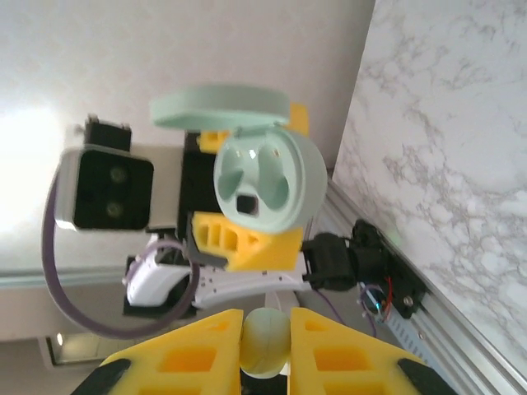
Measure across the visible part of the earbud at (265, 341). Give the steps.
Actual size ≈ 1.8 cm
Edge pixels: (263, 377), (268, 307)
Apparent size = √((268 − 263)² + (377 − 307)²) = 70 px
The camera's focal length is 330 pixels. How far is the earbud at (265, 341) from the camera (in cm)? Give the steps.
Distance from the camera = focal length × actual size ÷ apparent size = 330 × 1.8 ÷ 70 = 8.5 cm
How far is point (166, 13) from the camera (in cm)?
57.2
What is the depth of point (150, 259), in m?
0.42
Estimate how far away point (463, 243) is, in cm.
40.7
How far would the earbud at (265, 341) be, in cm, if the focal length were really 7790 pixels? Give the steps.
Distance from the camera = focal length × actual size ÷ apparent size = 7790 × 1.8 ÷ 70 = 200.3 cm
